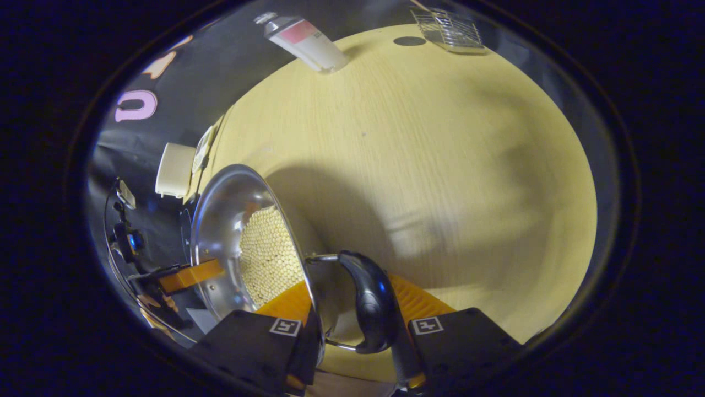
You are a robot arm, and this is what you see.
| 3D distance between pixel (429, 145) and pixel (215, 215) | 296 millimeters |
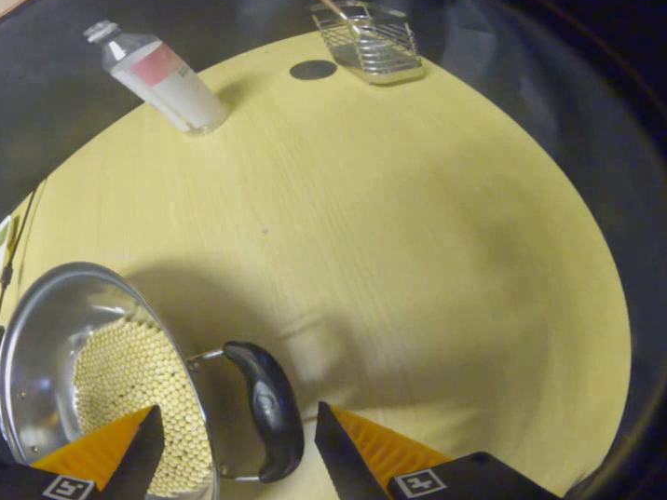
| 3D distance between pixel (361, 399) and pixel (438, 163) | 196 millimeters |
